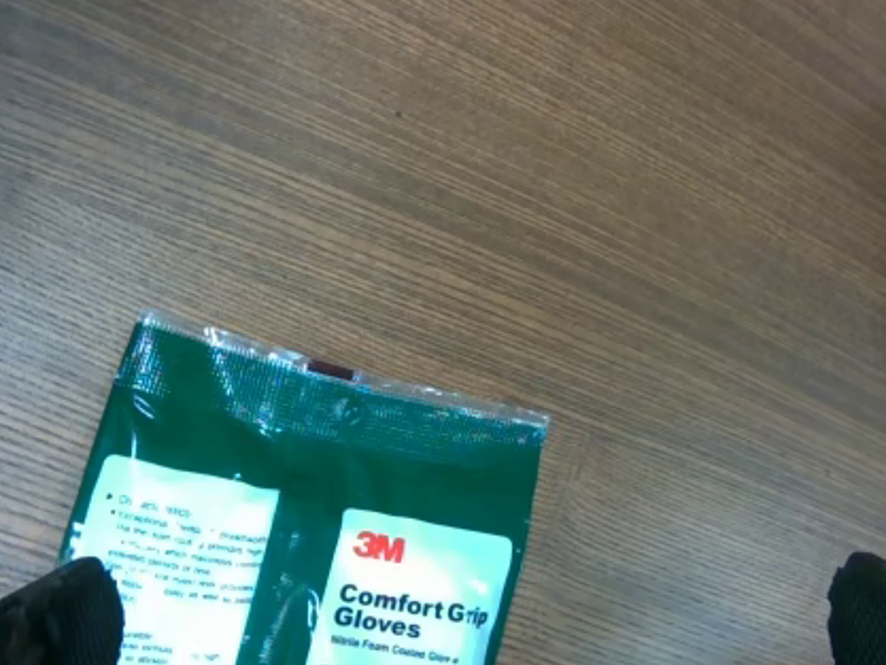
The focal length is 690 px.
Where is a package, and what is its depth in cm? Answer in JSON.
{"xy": [300, 513], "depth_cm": 21.1}
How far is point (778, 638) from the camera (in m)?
0.27
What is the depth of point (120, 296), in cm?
21.1
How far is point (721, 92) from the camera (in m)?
0.29
